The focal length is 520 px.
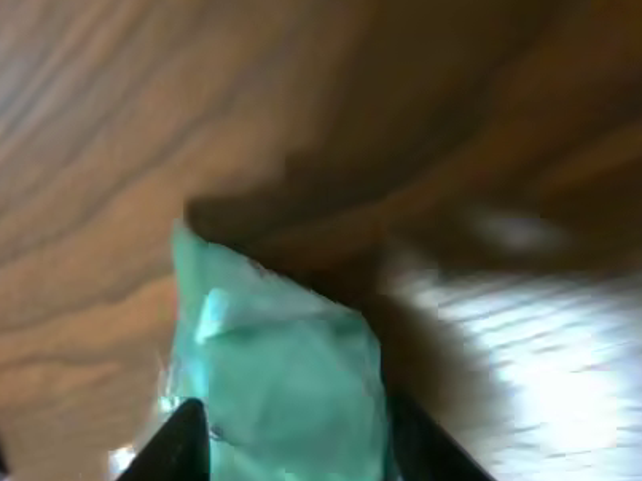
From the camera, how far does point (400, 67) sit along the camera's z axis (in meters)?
0.106

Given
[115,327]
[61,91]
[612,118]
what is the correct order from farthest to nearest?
[115,327]
[61,91]
[612,118]

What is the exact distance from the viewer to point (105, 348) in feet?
0.568

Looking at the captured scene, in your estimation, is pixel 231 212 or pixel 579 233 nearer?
pixel 579 233

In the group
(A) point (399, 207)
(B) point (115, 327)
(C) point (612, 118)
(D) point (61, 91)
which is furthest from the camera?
(B) point (115, 327)

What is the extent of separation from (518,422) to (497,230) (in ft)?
0.159

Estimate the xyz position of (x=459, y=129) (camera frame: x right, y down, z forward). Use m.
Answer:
(0.027, -0.022, 0.106)

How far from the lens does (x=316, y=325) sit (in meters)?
0.116

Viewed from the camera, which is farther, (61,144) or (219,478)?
(61,144)

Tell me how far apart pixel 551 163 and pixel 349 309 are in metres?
0.054

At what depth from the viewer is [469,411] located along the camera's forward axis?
12.9 cm

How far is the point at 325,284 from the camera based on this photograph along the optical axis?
13.1cm

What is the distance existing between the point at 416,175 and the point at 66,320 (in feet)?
0.442

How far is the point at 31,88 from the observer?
144mm

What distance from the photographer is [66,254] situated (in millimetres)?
164

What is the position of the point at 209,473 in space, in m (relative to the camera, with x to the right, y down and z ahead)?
(-0.020, 0.042, 0.090)

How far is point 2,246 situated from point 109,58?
0.291 feet

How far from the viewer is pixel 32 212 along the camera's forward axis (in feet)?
0.534

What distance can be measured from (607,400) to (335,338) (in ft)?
0.196

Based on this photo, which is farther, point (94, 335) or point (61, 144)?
point (94, 335)

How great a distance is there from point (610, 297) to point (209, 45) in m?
0.102

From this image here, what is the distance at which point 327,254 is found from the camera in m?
0.128

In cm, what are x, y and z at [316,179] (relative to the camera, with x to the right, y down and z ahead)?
(-0.1, -1.4, 12.2)
